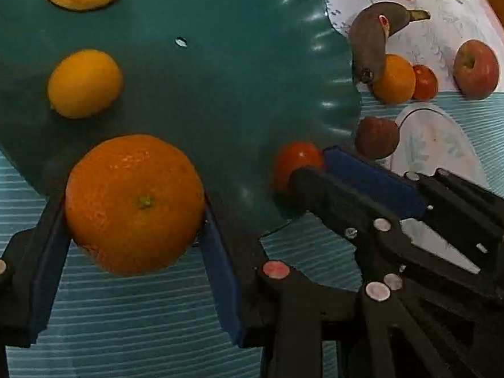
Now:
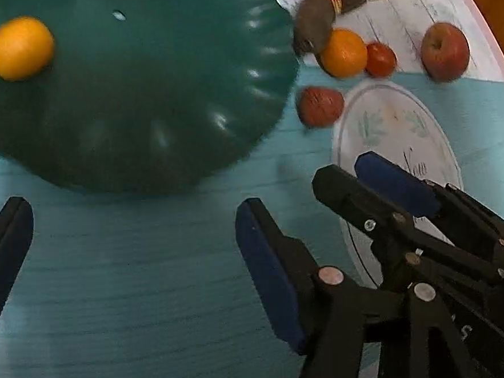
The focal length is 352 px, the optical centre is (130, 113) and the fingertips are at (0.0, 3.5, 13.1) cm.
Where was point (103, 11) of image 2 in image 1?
[164, 36]
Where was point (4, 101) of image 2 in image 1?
[65, 142]
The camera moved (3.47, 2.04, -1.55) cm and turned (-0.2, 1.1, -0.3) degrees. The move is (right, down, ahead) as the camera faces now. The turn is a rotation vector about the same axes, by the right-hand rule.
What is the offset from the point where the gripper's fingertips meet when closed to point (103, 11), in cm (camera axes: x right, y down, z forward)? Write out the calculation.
Same point in image 1: (164, 36)
Lens distortion: small
Without the rotation = (164, 36) rotated by (0.2, -1.1, 0.3) degrees = (158, 35)
Disparity in x = 158 - 103 = 55 px
Pixels from centre = 158 - 130 = 28 px
Depth = (focal length × move right - pixels from centre × move ahead) / disparity = (352 × 3.47 - 28 × (-1.55)) / 55 = (1221.44 - (-43.4)) / 55 = 1264.84 / 55 = 23.0 cm
Right of the camera ≈ -1.8 cm
Down from the camera ≈ -6.9 cm
Offset = (right, down, depth) - fingertips = (-1.8, -6.9, 23.0) - (0.0, 3.5, 13.1) = (-1.8, -10.4, 9.9) cm
Would closing now pinch that exact spot? no
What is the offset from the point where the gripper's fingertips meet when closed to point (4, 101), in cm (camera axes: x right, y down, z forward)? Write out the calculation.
Same point in image 1: (65, 142)
Lens distortion: too large to triangulate
Depth by eye ≈ 17.8 cm
Right of the camera ≈ -6.6 cm
Down from the camera ≈ -0.7 cm
Offset = (right, down, depth) - fingertips = (-6.6, -0.7, 17.8) - (0.0, 3.5, 13.1) = (-6.6, -4.2, 4.7) cm
Would closing now pinch that exact spot? no
